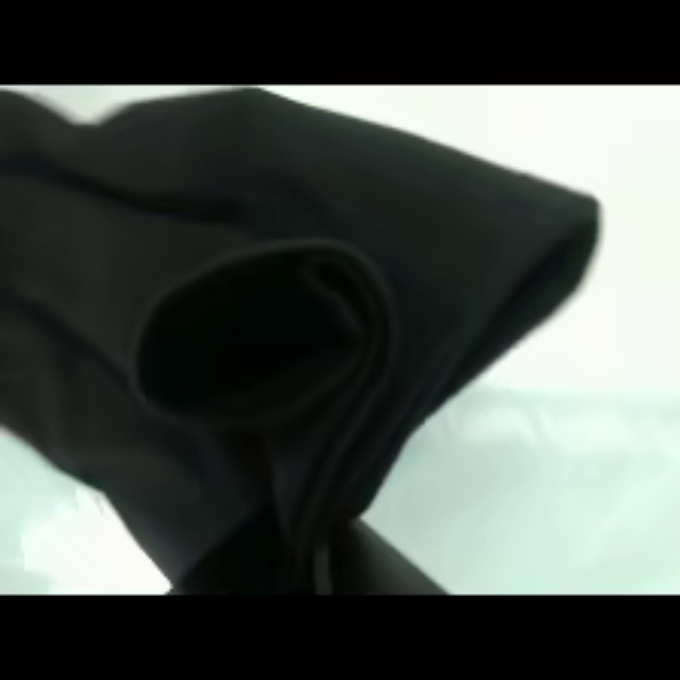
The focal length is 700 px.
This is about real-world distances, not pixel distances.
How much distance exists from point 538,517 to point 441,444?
4.9 centimetres

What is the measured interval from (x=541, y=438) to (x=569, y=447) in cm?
1.1

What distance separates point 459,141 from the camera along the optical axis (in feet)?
0.82

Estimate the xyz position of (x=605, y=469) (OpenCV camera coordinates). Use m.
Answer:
(0.120, 0.035, 0.269)

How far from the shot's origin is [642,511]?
0.27 m

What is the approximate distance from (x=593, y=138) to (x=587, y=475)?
4.95 inches

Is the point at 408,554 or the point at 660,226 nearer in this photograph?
the point at 660,226

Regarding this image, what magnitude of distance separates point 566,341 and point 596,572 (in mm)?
99

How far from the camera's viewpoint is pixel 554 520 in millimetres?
286

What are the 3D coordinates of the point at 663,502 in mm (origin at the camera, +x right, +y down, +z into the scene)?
(139, 47, 264)

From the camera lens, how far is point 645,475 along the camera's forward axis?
10.37 inches

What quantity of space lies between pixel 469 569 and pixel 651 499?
0.08 metres

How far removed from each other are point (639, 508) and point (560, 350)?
6.9cm

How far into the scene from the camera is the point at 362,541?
159mm

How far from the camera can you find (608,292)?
0.25 metres

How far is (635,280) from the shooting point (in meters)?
0.24

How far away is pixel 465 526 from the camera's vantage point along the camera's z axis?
304mm

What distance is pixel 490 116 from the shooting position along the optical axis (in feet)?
0.80

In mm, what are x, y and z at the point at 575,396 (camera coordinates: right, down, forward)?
(106, 7, 265)
